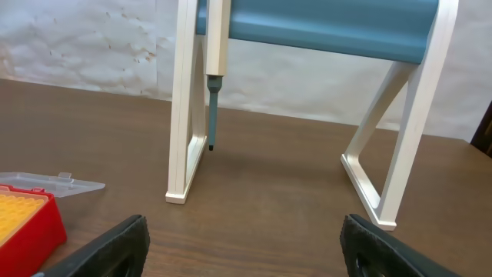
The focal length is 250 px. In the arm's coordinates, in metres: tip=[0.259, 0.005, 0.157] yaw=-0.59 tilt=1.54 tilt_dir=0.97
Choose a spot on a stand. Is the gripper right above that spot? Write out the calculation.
Stand: pixel (185, 115)
Spot straight below the gripper: below the image
Gap right in the image ≈ -0.068 m
Gap up in the image ≈ 0.212 m
Image right, in the arm's axes = (cos(yaw), sin(yaw)) = (cos(-0.59), sin(-0.59)) = (0.831, -0.556)
Image up, in the arm's axes = (-sin(yaw), cos(yaw)) = (0.556, 0.831)
Move = gap right × image right + gap up × image up = -0.068 × (0.831, -0.556) + 0.212 × (0.556, 0.831) = (0.061, 0.214) m
Target = tip + move = (0.259, 0.005) + (0.061, 0.214) = (0.320, 0.219) m
Distance to move = √(0.061² + 0.214²) = 0.223 m
Lined up (within 0.02 m)? 0.223 ≥ 0.02, so no
